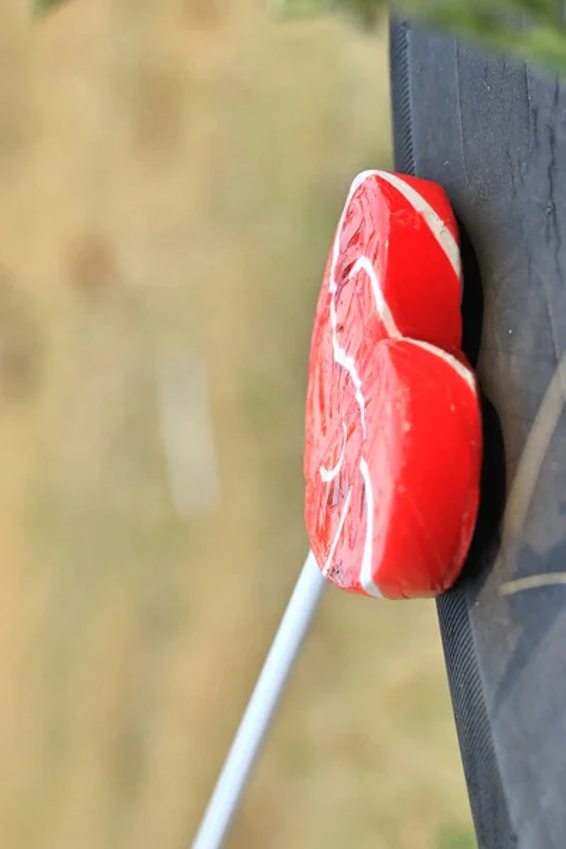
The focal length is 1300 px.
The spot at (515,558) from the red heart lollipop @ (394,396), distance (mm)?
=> 22 millimeters
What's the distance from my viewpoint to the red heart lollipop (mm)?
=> 147 millimeters
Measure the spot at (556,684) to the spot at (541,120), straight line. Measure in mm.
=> 63 millimeters
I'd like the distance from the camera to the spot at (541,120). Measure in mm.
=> 149 millimeters
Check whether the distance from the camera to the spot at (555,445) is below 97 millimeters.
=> No
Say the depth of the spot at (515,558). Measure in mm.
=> 144 millimeters
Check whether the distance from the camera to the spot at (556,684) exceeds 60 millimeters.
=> Yes
